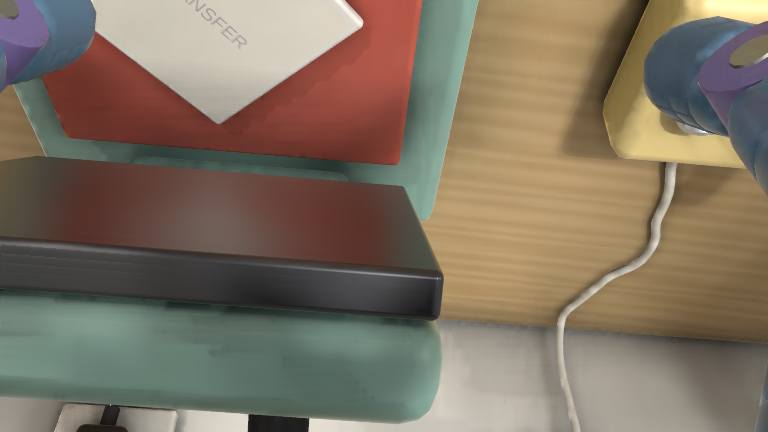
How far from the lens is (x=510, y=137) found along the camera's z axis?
38.8 centimetres

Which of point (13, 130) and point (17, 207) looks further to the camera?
point (13, 130)

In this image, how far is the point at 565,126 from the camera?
1.244 ft

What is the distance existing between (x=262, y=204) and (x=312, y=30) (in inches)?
3.39

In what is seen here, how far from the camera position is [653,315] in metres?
0.539

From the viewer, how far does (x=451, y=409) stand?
51.0 centimetres

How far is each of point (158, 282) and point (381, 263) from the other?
0.051 m

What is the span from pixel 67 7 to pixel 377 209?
0.126m

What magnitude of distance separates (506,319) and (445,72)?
1.017 ft

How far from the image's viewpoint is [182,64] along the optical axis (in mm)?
280

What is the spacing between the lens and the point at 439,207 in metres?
0.441

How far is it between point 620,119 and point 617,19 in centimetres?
5.0

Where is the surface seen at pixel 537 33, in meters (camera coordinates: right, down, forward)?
(0.079, -0.094, 0.330)

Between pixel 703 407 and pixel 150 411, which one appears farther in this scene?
pixel 703 407

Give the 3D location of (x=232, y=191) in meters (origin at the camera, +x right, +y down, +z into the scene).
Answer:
(-0.057, -0.009, 0.242)

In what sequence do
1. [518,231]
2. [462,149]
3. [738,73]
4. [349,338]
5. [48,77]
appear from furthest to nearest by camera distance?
[518,231]
[462,149]
[48,77]
[349,338]
[738,73]

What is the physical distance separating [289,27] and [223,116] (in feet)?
0.204

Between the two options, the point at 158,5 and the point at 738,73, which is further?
the point at 158,5

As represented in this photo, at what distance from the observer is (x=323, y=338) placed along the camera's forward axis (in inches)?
5.79

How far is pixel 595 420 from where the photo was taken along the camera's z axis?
0.513 m

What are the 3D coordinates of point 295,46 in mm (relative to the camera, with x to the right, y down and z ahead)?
(-37, -71, 270)

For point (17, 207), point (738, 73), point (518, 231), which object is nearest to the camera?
point (738, 73)

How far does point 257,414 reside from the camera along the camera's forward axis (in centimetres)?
15.4
